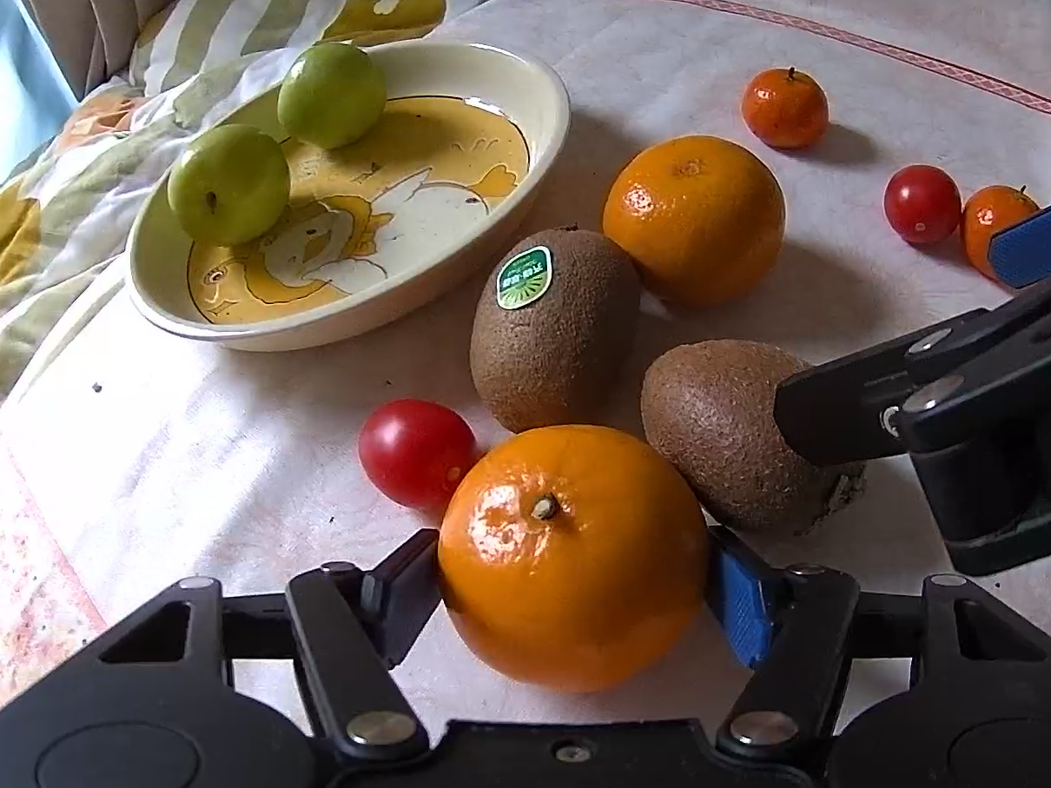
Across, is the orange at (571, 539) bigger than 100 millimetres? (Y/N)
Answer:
N
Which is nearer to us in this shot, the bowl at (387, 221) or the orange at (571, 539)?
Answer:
the orange
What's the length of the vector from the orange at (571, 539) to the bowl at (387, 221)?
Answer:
181 millimetres
